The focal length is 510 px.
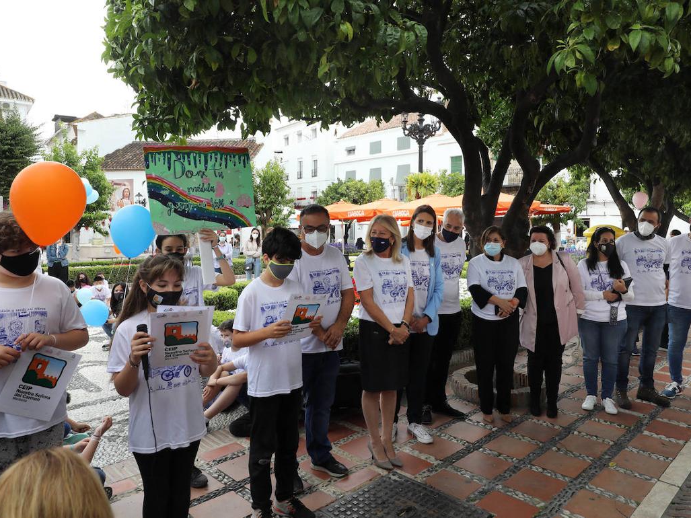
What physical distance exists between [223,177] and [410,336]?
6.64 feet

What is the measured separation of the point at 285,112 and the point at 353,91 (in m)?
0.90

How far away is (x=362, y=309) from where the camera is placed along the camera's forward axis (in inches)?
158

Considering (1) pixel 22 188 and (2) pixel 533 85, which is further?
(2) pixel 533 85

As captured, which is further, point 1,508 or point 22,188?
point 22,188

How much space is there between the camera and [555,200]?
3051cm

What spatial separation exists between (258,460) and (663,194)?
1056cm

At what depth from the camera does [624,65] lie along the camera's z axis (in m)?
5.95

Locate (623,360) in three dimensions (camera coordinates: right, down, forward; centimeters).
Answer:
(292, 107, 521)

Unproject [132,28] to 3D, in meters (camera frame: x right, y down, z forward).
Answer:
(-1.40, -1.52, 3.38)

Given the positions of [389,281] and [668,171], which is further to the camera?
[668,171]

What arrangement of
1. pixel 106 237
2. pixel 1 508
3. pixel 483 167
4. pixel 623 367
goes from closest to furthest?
1. pixel 1 508
2. pixel 623 367
3. pixel 483 167
4. pixel 106 237

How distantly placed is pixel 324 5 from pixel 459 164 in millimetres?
37574

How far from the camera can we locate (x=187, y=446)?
2.67 metres

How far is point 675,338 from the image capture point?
5.59 m

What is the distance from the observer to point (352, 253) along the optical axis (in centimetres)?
2391

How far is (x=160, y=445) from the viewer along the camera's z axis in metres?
2.58

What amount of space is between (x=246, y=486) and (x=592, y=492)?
2.47 m

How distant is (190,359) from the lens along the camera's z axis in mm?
2680

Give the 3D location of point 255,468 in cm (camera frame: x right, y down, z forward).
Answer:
(-55, 128, 310)

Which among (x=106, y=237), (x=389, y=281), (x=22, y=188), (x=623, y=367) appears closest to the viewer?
(x=22, y=188)

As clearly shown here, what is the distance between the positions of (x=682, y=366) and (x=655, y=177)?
4643 millimetres

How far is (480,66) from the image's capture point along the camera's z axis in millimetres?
6092
